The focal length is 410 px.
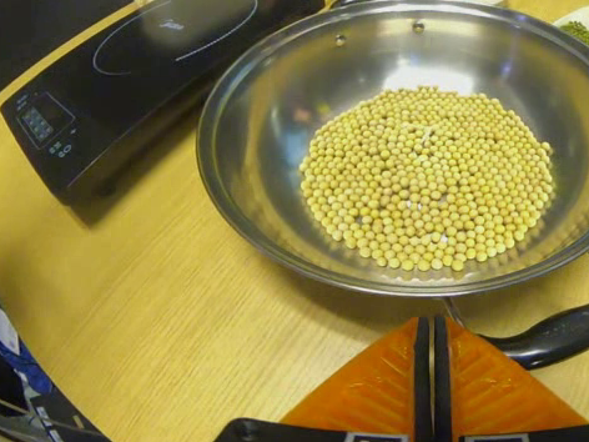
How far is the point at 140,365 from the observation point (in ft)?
0.75

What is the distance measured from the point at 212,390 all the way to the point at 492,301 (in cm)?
16.9

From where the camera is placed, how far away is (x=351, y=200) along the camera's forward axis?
252mm

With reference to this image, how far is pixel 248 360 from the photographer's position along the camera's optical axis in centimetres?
21.6

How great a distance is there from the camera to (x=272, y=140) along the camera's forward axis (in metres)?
0.27

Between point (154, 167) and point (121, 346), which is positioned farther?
point (154, 167)

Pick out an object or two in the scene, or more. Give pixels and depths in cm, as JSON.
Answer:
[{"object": "wide steel pot", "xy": [262, 122], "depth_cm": 27.1}, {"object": "black induction cooktop", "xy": [131, 66], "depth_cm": 33.7}]

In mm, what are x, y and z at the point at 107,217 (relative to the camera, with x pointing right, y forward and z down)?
(-154, 302, 4)

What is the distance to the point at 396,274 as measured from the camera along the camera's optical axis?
0.715 feet

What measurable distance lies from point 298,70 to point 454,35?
13.0 cm

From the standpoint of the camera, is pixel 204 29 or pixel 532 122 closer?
pixel 532 122

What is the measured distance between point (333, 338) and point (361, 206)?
94mm

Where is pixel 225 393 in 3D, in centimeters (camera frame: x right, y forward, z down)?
(-4.7, 20.7, 10.9)

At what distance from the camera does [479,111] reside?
0.866 ft

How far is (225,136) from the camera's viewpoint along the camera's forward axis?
9.44 inches

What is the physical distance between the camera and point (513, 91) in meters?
0.25

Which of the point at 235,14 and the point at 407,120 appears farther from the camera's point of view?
the point at 235,14

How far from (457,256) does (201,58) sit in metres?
0.28
